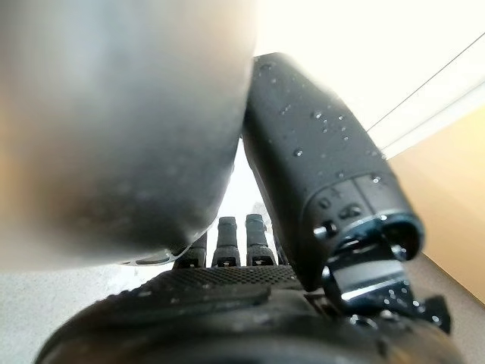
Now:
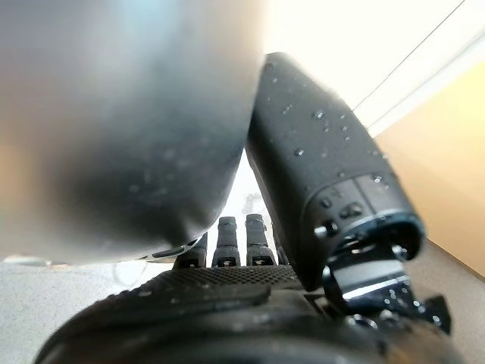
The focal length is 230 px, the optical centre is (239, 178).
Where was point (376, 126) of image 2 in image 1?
[391, 148]
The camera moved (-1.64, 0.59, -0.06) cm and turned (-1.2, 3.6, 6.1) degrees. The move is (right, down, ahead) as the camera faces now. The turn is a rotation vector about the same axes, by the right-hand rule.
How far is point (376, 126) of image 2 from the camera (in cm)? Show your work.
Same point in image 1: (391, 148)
Lens distortion: small
Corrected for the turn = (391, 148) rotated by (1.2, -3.6, -6.1) degrees = (367, 130)
Shift in x = 367 - 376 = -9 px, too small to triangulate
Depth ≈ 56.0 cm
